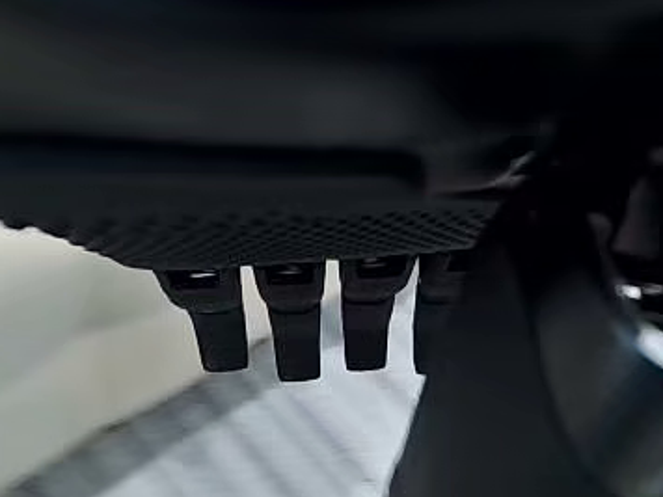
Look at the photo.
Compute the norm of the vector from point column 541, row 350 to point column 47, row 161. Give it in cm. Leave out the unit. 5.8
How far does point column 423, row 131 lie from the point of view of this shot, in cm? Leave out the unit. 6.2
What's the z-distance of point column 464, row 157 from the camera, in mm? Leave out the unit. 65
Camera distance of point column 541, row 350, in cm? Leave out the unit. 5.8
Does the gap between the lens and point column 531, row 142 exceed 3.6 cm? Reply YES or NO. YES
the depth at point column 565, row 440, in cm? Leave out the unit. 5.5
